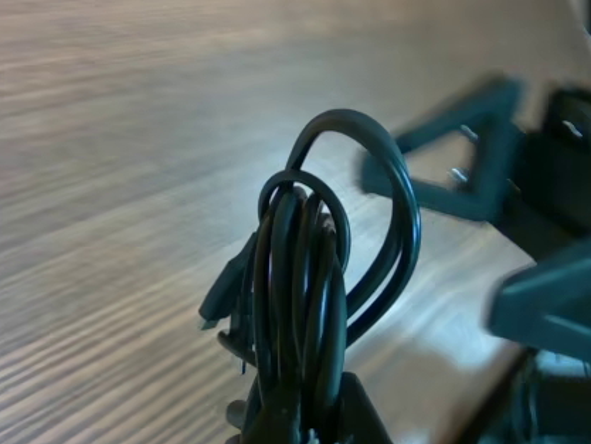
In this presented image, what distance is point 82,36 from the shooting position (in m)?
0.28

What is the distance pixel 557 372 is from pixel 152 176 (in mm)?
366

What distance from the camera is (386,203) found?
0.38 m

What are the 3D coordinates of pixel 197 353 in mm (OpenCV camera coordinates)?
(-57, 77, 271)

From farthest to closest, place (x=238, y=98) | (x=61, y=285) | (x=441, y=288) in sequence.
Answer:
(x=441, y=288), (x=238, y=98), (x=61, y=285)

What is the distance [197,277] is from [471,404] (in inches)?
10.33

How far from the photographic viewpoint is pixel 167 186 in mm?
285

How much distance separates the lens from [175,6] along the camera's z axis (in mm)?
318

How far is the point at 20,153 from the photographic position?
247 mm

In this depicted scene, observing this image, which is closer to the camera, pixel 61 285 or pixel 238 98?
pixel 61 285

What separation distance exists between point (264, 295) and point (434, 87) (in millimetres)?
421

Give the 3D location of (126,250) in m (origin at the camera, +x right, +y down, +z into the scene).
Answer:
(-0.094, 0.016, 0.264)

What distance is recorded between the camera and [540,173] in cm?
18.6

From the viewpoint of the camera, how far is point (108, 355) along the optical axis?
0.25 m

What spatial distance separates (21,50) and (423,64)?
34.5 centimetres

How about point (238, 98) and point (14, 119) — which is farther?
point (238, 98)

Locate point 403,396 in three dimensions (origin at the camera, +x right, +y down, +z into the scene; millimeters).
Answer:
(83, 134, 345)

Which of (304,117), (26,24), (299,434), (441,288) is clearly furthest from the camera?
(441,288)

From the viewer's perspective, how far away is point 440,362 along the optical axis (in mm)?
374

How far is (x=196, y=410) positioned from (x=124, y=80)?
201 millimetres

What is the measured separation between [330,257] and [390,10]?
1.401 feet

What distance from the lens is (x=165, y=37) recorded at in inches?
12.13

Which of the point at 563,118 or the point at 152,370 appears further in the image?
the point at 152,370
